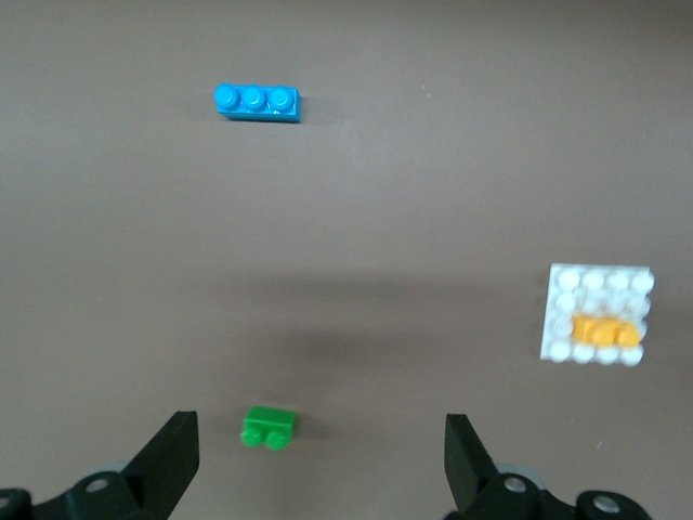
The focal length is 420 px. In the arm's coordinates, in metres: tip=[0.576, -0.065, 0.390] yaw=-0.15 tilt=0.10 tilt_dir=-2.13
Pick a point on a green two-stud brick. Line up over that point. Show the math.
Green two-stud brick: pixel (265, 425)
Spot straight below the gripper: (353, 258)
Offset right in the picture: about -0.118 m
Offset up in the picture: about -0.211 m
Picture right, in the arm's axes = (cos(yaw), sin(yaw)) = (cos(-0.15), sin(-0.15)) = (0.989, -0.149)
Picture up, in the arm's axes = (-sin(yaw), cos(yaw)) = (0.149, 0.989)
Move = offset right * picture right + offset up * picture up = -0.118 * (0.989, -0.149) + (-0.211) * (0.149, 0.989) = (-0.148, -0.191) m
New position = tip + move = (0.576, -0.065) + (-0.148, -0.191) = (0.428, -0.256) m
Length of the move = sqrt((-0.148)^2 + (-0.191)^2) = 0.242 m
Lined up to begin with (within 0.02 m)? 0.242 >= 0.02, so no
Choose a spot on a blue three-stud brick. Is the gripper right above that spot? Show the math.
Blue three-stud brick: pixel (239, 102)
Spot straight below the gripper: (353, 258)
Offset right in the picture: about -0.127 m
Offset up in the picture: about 0.192 m
Picture right, in the arm's axes = (cos(yaw), sin(yaw)) = (cos(-0.15), sin(-0.15)) = (0.989, -0.149)
Picture up, in the arm's axes = (-sin(yaw), cos(yaw)) = (0.149, 0.989)
Move = offset right * picture right + offset up * picture up = -0.127 * (0.989, -0.149) + 0.192 * (0.149, 0.989) = (-0.097, 0.209) m
New position = tip + move = (0.576, -0.065) + (-0.097, 0.209) = (0.479, 0.144) m
Length of the move = sqrt((-0.097)^2 + 0.209^2) = 0.230 m
Lined up (within 0.02 m)? 0.230 >= 0.02, so no
